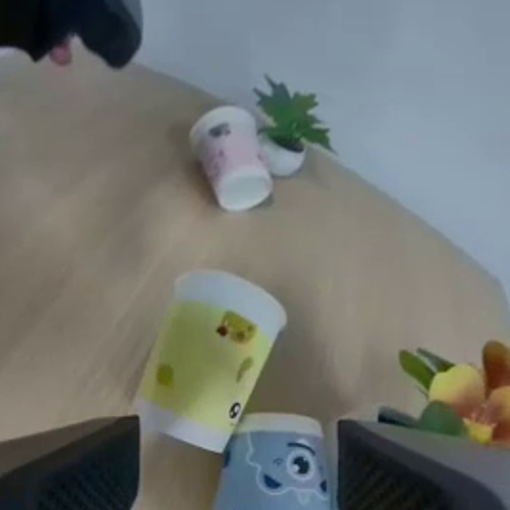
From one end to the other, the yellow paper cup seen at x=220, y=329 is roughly 8.8 cm.
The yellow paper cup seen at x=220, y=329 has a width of 5.6 cm.
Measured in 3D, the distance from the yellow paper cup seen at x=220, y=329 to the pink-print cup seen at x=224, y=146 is 18.6 cm.
